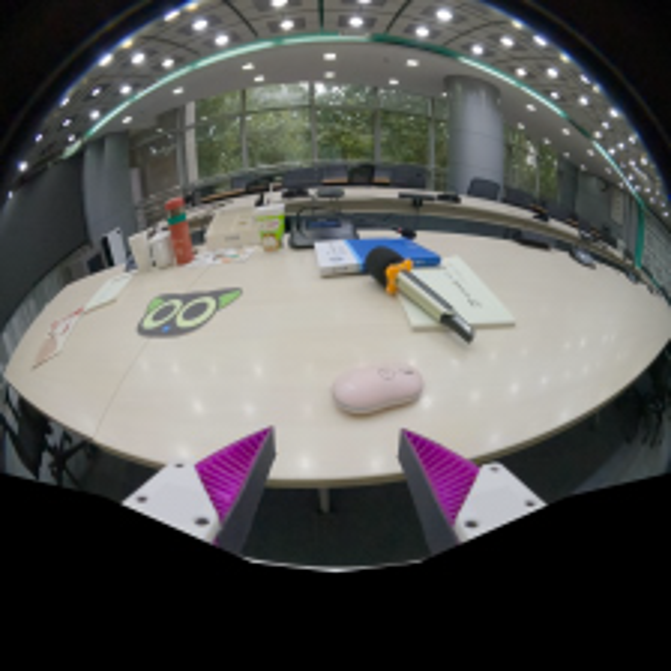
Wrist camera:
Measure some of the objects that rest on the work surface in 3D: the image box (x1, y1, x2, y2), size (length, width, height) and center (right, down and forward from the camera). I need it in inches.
- pink computer mouse: [333, 362, 422, 413], [3.9, 1.8, 1.3], [1.9, 2.4, 11.3] in

